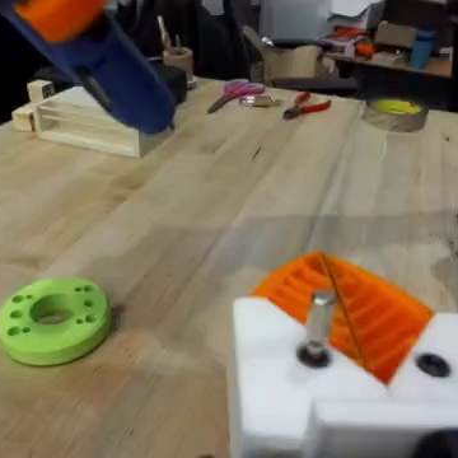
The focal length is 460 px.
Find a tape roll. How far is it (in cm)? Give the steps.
Location: (397, 115)
Endpoints: (363, 113), (425, 117)
Size in the image = sqrt((425 - 363)^2 + (117 - 113)^2) = 62 px
Real size ≈ 10.1 cm
Depth = focal length * real size / size in the image = 460 * 10.1 / 62 = 74.9 cm
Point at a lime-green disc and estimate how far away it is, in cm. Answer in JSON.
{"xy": [55, 313], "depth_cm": 39.6}
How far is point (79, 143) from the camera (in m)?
0.701
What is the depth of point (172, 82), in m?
0.823
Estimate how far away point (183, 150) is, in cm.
69.6
